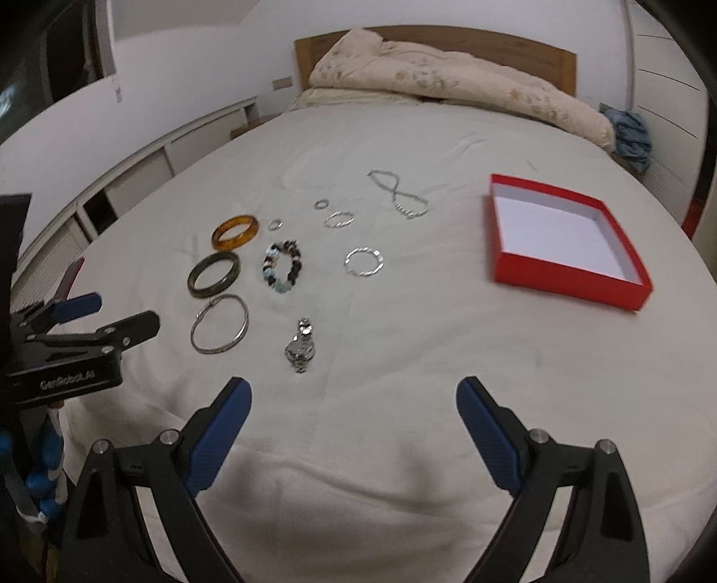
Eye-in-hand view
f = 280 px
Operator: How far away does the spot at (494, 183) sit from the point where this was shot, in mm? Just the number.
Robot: 348
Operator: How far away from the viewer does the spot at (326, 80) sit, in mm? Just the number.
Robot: 1126
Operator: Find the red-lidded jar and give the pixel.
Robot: not in frame
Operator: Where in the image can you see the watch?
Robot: (299, 345)
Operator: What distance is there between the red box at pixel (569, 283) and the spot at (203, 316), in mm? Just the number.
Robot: 376
